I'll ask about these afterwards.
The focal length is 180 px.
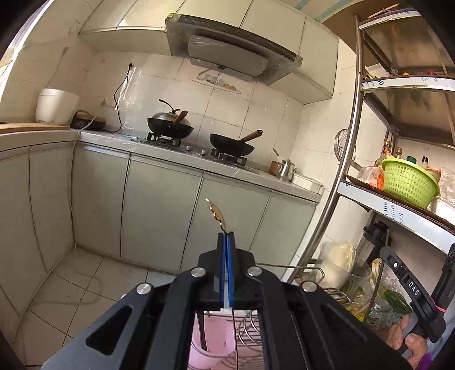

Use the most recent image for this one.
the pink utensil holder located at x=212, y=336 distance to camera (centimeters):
17.1
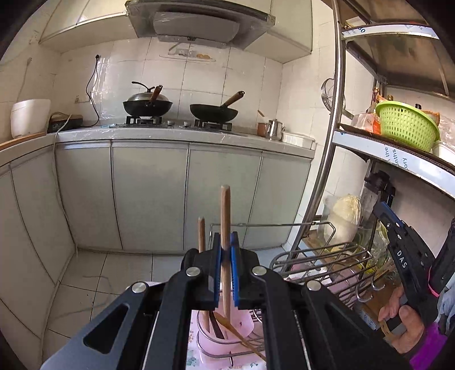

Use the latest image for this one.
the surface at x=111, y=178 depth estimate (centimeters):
75.5
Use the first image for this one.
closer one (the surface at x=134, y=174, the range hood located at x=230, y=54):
surface at x=134, y=174
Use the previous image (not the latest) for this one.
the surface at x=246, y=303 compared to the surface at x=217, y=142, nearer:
surface at x=246, y=303
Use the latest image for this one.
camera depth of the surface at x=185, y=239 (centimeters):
102.7
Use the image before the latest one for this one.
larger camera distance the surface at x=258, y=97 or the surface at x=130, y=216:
surface at x=258, y=97
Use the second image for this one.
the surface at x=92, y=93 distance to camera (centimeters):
92.3
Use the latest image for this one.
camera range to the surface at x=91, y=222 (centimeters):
80.6
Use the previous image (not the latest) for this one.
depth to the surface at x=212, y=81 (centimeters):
124.2
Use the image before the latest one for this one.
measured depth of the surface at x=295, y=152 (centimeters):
147.4
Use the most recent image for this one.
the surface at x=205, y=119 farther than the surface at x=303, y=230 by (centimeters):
43.8
